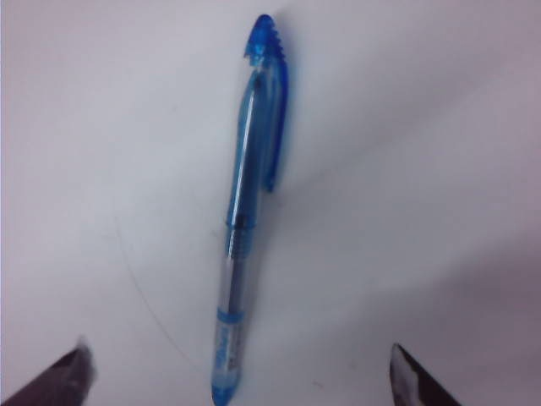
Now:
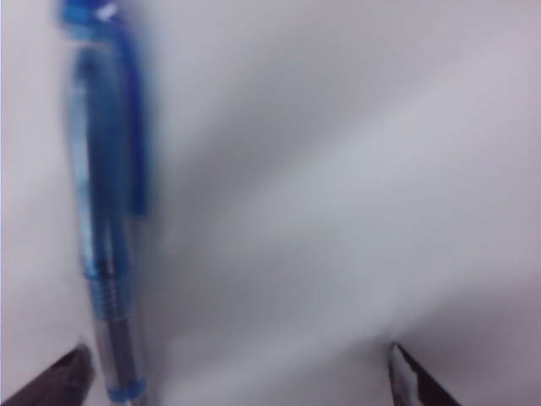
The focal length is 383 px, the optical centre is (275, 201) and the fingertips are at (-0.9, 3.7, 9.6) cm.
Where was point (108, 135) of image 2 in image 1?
[262, 130]
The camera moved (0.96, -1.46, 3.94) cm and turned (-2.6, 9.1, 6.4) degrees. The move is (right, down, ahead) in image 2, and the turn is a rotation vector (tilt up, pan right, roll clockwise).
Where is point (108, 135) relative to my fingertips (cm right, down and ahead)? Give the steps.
Same point in image 1: (262, 130)
Lens distortion: small
Without the rotation = (262, 130) rotated by (2.6, -9.1, -6.4) degrees = (191, 116)
Parallax in x = 191 - 108 = 83 px
Pixels from centre = 191 - 275 = -84 px
Depth = (focal length · move right - pixels from centre · move ahead) / parallax = (383 · 0.96 - (-84) · 3.94) / 83 = (367.68 - (-330.96)) / 83 = 698.64 / 83 = 8.4 cm
Right of the camera = (x - centre x) · depth / focal length = (108 - 275) · 8.4 / 383 = -3.7 cm
Down from the camera = (y - centre y) · depth / focal length = (135 - 201) · 8.4 / 383 = -1.4 cm
From the fingertips = (right, down, depth) - fingertips = (-3.7, -1.4, 8.4) - (-0.9, 3.7, 9.6) = (-2.8, -5.1, -1.2) cm
Would the fingertips close on that exact spot? no
